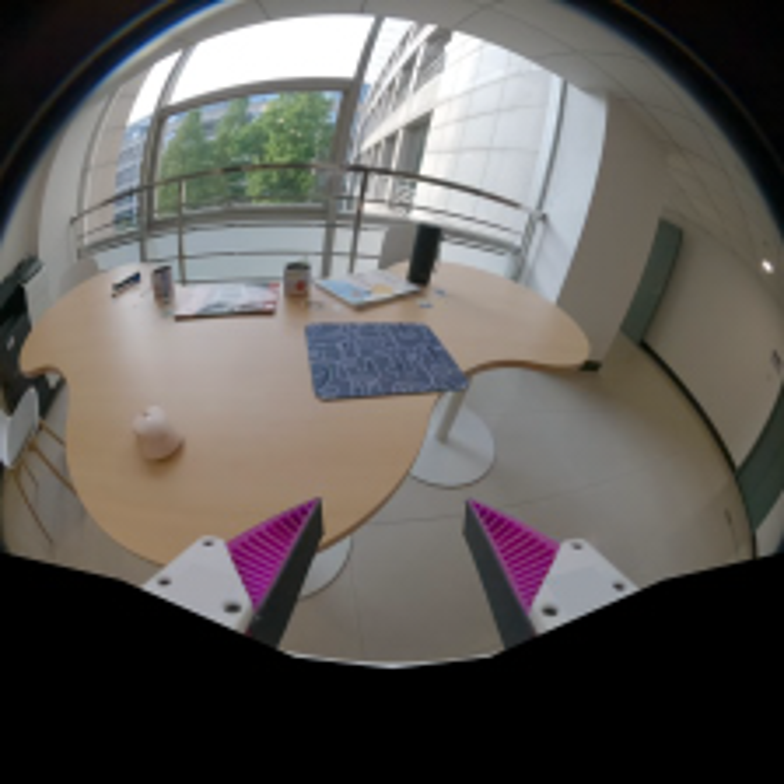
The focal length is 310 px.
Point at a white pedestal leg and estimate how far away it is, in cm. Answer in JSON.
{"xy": [460, 439], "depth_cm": 153.2}
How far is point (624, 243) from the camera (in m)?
1.63
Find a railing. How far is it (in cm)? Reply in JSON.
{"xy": [351, 194], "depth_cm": 173.3}
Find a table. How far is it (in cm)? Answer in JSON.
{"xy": [211, 439], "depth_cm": 39.5}
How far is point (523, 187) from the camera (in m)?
2.04
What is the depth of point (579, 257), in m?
1.71
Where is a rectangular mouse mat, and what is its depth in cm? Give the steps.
Position in the image: (383, 358)
Opposite edges: (309, 362), (453, 362)
Span in pixels = 453 - 309 = 144 px
Real span ≈ 30.0 cm
Distance = focal length · real span / span in pixels = 310 · 30.0 / 144 = 64.6 cm
